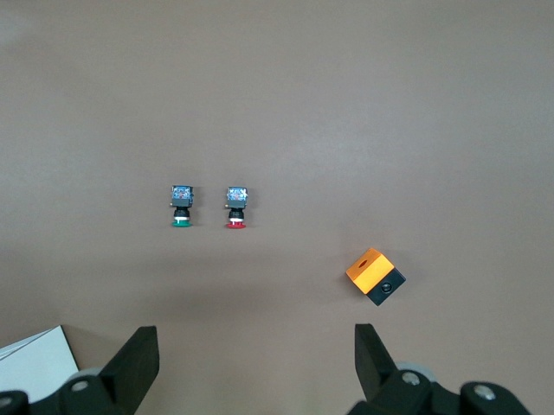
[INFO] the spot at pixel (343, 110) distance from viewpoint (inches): 25.6
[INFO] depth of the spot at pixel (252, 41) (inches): 25.4
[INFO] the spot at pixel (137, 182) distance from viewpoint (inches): 26.1
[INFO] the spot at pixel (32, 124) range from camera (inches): 25.9
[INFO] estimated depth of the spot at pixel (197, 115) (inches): 25.8
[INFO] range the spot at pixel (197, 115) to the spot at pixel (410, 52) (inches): 16.9
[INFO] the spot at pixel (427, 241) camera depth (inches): 26.1
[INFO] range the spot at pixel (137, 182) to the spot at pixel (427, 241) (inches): 23.2
